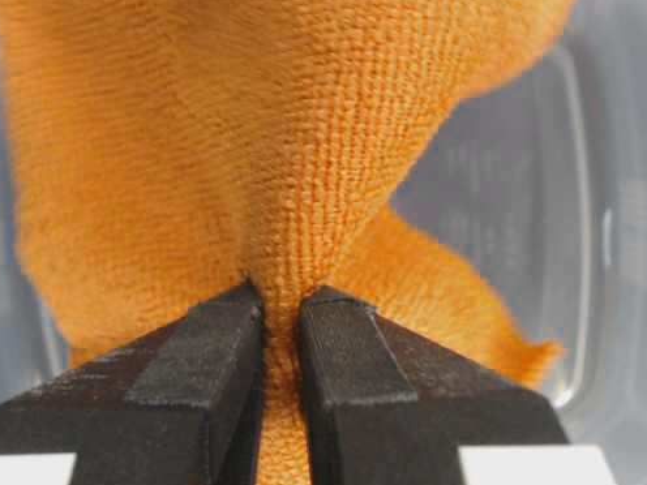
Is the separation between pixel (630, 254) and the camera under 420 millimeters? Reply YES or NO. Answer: YES
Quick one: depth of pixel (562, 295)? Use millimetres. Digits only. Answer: 275
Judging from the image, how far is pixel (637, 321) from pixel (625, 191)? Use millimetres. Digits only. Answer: 41
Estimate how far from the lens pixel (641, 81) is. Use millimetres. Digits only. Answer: 252
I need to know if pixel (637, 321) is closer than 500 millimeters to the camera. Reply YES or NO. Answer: YES
